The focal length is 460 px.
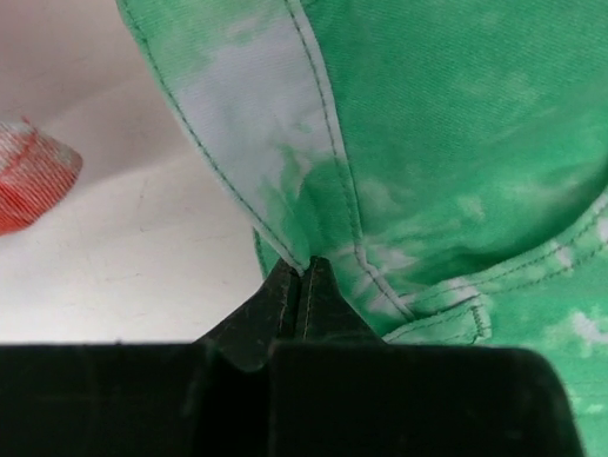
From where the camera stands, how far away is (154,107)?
0.549ft

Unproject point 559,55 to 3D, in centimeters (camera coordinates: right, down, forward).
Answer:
(6.5, -4.4, 11.2)

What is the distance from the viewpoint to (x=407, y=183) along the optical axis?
140 millimetres

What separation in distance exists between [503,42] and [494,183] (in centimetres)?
3.9

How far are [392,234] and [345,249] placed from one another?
16 mm

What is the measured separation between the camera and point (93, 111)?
0.18 meters

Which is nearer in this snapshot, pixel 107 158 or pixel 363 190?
pixel 363 190

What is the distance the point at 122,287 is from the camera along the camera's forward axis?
0.22 m

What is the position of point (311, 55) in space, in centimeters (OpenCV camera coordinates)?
(0.2, -4.8, 12.8)

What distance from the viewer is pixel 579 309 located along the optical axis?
0.14m

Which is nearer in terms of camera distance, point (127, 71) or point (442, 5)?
point (442, 5)

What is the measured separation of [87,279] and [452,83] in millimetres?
187

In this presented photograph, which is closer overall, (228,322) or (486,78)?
(228,322)

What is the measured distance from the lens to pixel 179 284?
206mm

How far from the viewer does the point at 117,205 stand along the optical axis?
0.20m

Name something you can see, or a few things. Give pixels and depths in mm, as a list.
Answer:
- trousers (463, 106): 124 mm
- red cloth (4, 171): 97 mm

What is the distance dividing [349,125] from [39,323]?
0.21m

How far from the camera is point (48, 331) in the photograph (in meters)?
0.26
